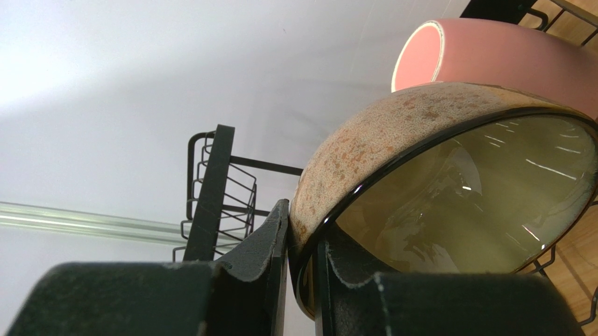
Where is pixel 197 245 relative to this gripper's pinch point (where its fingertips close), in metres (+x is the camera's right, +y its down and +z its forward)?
(-0.073, 0.033, 0.063)

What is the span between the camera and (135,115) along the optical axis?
42.2cm

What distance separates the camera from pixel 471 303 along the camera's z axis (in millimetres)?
31

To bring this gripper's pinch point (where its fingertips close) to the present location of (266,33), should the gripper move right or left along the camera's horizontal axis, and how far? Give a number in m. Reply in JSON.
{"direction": "left", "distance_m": 0.041}

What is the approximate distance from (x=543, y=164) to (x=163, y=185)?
0.52 metres

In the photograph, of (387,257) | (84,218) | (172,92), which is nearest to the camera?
(387,257)

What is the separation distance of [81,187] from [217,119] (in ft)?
0.96

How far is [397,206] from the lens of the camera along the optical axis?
0.17 metres

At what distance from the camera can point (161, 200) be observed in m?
0.55

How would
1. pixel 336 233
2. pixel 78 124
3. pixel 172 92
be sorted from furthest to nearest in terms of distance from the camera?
pixel 78 124 > pixel 172 92 > pixel 336 233

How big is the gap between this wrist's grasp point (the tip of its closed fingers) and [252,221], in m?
0.25

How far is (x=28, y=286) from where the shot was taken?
49.3 centimetres

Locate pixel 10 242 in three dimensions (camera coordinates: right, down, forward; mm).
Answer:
(-515, 126, 528)

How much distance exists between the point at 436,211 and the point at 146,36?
0.36 metres

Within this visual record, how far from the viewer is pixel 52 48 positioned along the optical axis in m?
0.36

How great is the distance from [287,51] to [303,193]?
0.30m

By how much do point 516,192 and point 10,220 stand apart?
2.454 ft

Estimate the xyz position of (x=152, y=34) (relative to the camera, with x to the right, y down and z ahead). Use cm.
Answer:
(-17.5, -15.8, 34.8)

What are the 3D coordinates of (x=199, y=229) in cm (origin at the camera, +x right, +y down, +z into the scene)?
(-7.6, 4.3, 22.1)

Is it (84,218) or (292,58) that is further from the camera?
(84,218)

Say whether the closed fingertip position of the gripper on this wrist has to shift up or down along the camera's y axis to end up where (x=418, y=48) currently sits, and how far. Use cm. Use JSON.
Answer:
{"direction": "up", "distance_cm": 9.8}

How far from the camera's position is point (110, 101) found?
406 millimetres

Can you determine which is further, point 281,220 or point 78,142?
point 78,142

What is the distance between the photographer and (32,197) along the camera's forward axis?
0.53m

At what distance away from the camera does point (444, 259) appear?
16.2cm

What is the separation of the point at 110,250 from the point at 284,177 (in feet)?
1.21

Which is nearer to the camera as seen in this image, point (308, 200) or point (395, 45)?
point (308, 200)
